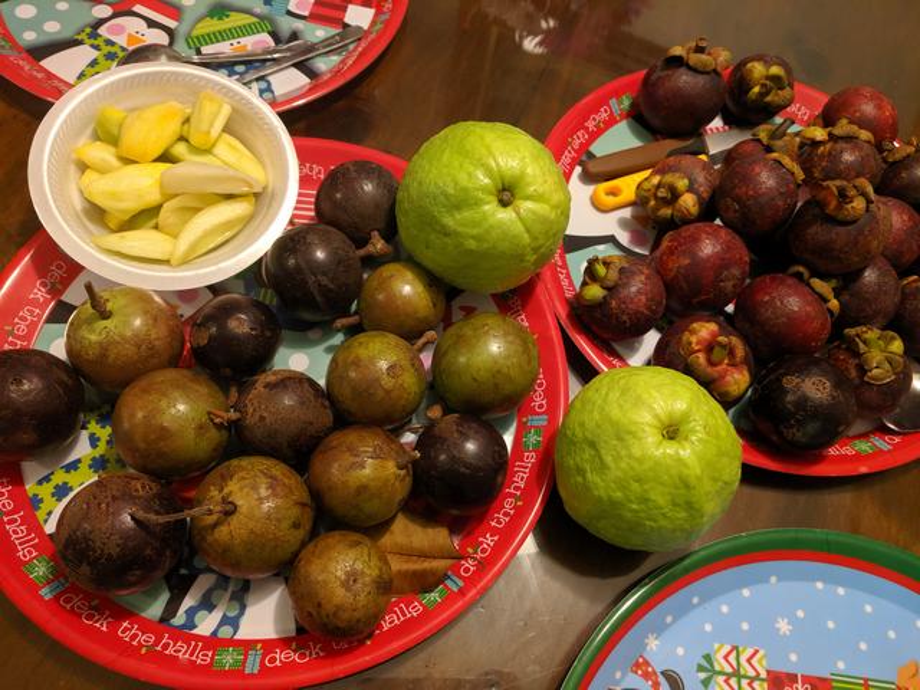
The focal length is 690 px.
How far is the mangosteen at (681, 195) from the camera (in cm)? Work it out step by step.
Endpoints: (635, 189), (714, 189)
Physical size ≈ 5.5 cm
Apparent size = 714 − 635 = 79 px
Distance from the camera = focal length × physical size ÷ apparent size = 690 × 5.5 ÷ 79 = 48.0 cm
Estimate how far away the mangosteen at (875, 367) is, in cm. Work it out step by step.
Endpoints: (850, 328), (892, 411)
Physical size ≈ 5.9 cm
Apparent size = √((892 − 850)² + (411 − 328)²) = 93 px
Distance from the camera = focal length × physical size ÷ apparent size = 690 × 5.9 ÷ 93 = 43.8 cm
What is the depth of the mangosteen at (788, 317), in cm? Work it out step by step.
Endpoints: (733, 318), (831, 318)
Physical size ≈ 6.3 cm
Apparent size = 831 − 733 = 98 px
Distance from the camera = focal length × physical size ÷ apparent size = 690 × 6.3 ÷ 98 = 44.4 cm
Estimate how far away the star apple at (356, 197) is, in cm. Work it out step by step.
Endpoints: (357, 159), (357, 246)
Physical size ≈ 5.6 cm
Apparent size = 246 − 159 = 87 px
Distance from the camera = focal length × physical size ÷ apparent size = 690 × 5.6 ÷ 87 = 44.4 cm
